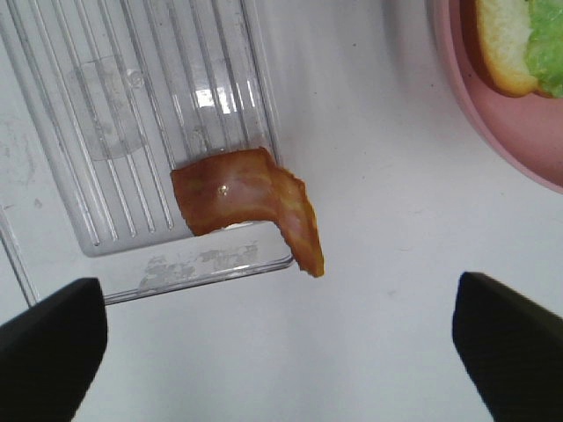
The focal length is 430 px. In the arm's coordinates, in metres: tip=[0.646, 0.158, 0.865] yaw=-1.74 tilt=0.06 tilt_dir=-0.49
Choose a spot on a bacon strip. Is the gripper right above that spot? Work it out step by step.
Bacon strip: pixel (251, 200)
Spot straight below the gripper: (273, 205)
Gap right in the picture ≈ -0.011 m
Gap up in the picture ≈ -0.012 m
Picture right, in the arm's axes = (cos(yaw), sin(yaw)) = (cos(-1.74), sin(-1.74)) = (-0.168, -0.986)
Picture up, in the arm's axes = (-sin(yaw), cos(yaw)) = (0.986, -0.168)
Move = gap right × picture right + gap up × picture up = -0.011 × (-0.168, -0.986) + (-0.012) × (0.986, -0.168) = (-0.010, 0.013) m
Target = tip + move = (0.646, 0.158) + (-0.010, 0.013) = (0.636, 0.171) m
Length of the move = √((-0.010)² + 0.013²) = 0.016 m
Lined up (within 0.02 m)? 0.016 < 0.02, so yes
